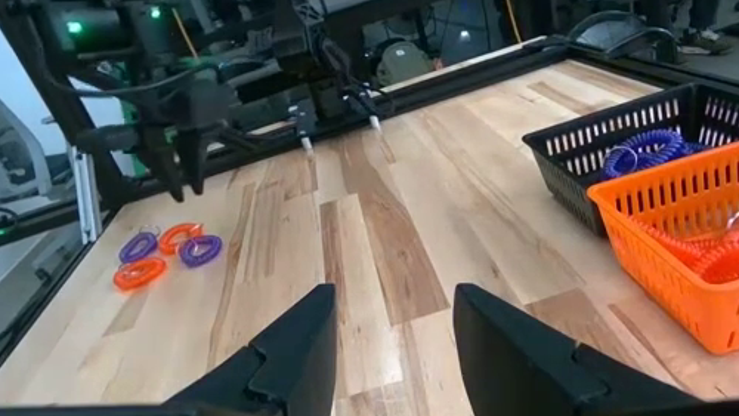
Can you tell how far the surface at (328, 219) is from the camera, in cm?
50.0 centimetres
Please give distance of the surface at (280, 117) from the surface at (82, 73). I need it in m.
0.500 metres
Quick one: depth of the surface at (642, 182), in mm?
305 millimetres
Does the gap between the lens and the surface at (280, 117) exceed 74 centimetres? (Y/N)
Y
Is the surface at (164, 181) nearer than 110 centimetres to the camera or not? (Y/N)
Y
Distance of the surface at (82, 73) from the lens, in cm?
44.4 centimetres
